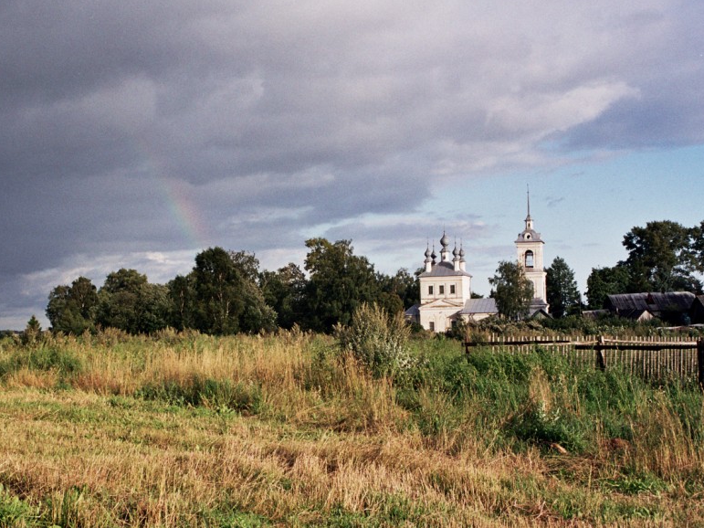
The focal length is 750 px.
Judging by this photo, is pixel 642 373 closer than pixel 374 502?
No

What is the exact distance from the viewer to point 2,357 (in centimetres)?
1950

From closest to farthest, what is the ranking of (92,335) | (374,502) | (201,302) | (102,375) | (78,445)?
(374,502), (78,445), (102,375), (92,335), (201,302)

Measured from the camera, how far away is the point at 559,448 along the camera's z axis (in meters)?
9.39

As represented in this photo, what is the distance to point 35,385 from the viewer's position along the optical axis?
15.1 meters

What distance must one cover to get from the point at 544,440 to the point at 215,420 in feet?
15.1

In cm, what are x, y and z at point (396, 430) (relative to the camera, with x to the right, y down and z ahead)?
(60, 226, 1023)

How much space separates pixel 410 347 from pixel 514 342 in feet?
13.8

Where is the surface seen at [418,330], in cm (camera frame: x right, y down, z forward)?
(369, 370, 4202)

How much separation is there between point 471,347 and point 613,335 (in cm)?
2308

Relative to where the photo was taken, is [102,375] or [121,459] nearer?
[121,459]

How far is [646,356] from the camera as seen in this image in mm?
18023

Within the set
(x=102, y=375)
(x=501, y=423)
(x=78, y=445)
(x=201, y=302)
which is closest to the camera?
(x=78, y=445)

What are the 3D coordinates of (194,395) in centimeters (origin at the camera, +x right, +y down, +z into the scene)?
(-281, 233, 1321)

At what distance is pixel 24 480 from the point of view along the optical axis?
658 centimetres

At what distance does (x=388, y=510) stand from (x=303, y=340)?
11.7 m

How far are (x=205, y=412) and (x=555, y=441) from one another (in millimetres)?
5271

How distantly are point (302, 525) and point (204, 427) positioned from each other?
477cm

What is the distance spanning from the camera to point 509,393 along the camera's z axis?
38.4 ft

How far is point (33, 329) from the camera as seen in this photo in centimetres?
2509

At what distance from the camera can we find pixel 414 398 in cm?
1203

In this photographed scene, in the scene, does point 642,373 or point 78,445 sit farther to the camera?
point 642,373

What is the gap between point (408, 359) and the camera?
1424 cm
